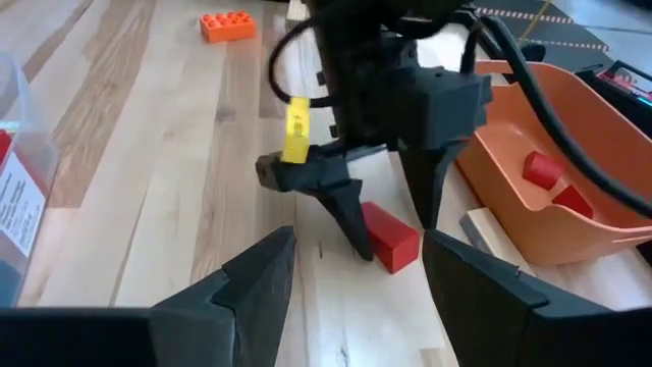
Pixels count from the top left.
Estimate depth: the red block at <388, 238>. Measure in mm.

251 millimeters.

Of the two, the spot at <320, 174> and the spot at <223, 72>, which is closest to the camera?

The spot at <320, 174>.

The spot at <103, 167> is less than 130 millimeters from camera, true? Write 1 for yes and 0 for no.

0

